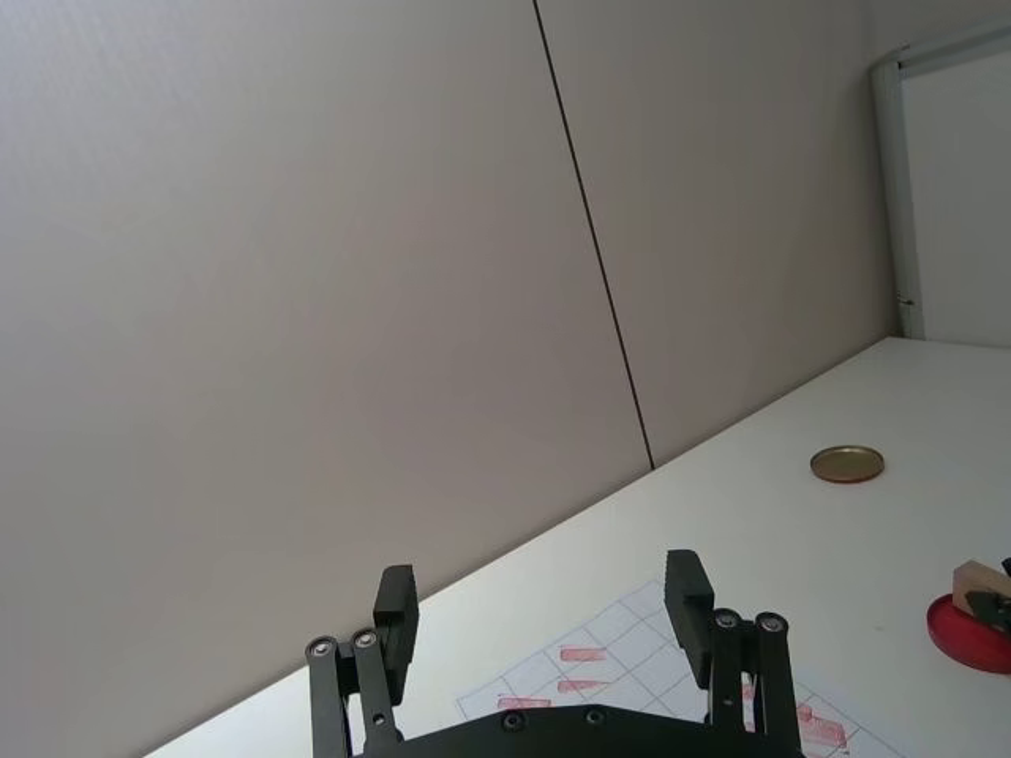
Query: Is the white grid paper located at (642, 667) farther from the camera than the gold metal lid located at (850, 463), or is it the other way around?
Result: The gold metal lid.
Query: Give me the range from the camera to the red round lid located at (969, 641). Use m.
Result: About 0.387 metres.
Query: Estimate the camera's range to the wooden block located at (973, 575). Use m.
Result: About 0.395 metres.
